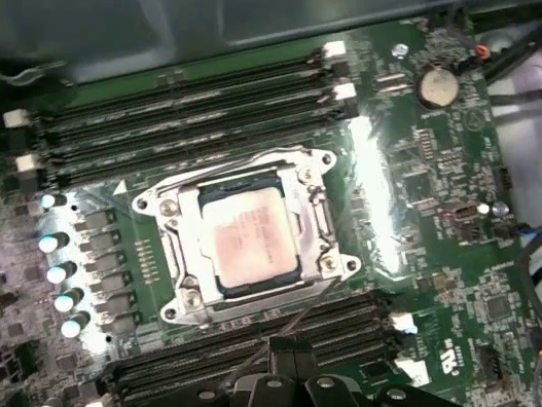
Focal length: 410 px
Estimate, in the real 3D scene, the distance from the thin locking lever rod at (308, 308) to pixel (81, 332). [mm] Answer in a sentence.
The distance from the thin locking lever rod at (308, 308) to pixel (81, 332) is 112 mm.
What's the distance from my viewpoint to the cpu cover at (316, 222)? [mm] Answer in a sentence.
The camera sees the cpu cover at (316, 222) at a depth of 203 mm.
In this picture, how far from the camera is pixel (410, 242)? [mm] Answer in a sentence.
The camera sees pixel (410, 242) at a depth of 216 mm.
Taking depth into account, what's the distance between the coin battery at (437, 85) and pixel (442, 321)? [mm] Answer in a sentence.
From the coin battery at (437, 85) to pixel (442, 321) it is 124 mm.
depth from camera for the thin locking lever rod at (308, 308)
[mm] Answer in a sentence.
By my estimate, the thin locking lever rod at (308, 308) is 209 mm from the camera.
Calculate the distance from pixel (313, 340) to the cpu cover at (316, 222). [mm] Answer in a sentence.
Measured point to point, pixel (313, 340) and the cpu cover at (316, 222) are 59 mm apart.
